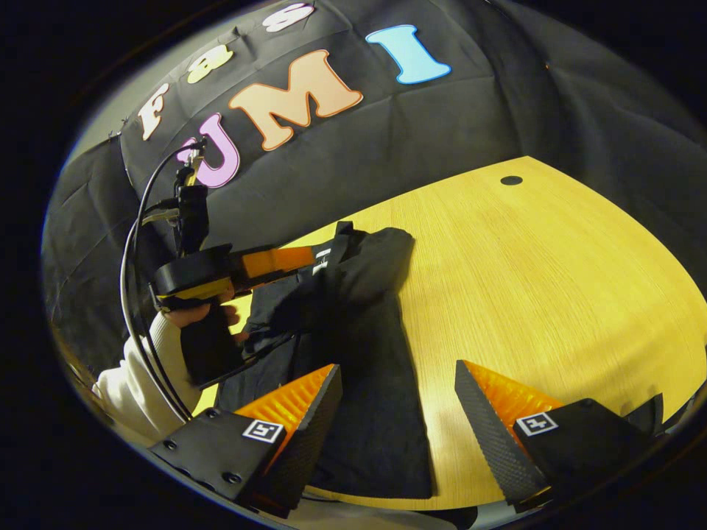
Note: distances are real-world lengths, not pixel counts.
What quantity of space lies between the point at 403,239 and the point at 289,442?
0.388 meters

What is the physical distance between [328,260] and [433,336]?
0.292 metres

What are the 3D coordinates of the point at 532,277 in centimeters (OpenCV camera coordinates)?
(21.3, 1.2, 23.5)

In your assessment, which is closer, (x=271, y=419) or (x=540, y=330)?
(x=271, y=419)

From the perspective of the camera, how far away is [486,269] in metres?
0.288

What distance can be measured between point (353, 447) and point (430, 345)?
15.4 cm

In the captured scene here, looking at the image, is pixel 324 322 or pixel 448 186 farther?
pixel 448 186

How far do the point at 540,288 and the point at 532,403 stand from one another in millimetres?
206

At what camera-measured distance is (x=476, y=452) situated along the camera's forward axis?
123mm

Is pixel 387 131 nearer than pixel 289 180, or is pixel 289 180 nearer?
pixel 387 131

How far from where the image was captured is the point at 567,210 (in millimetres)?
289

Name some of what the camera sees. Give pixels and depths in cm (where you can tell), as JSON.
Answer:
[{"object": "looping cable", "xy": [125, 269]}, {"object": "garment", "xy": [364, 330], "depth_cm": 30.2}]

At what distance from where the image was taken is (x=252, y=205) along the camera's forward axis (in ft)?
2.688

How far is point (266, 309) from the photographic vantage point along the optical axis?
1.444 feet

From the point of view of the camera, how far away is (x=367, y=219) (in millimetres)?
636

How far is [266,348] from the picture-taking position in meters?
0.359

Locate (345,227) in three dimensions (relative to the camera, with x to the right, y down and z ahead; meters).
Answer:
(-0.018, -0.087, 0.495)

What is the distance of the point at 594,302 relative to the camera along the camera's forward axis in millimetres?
160
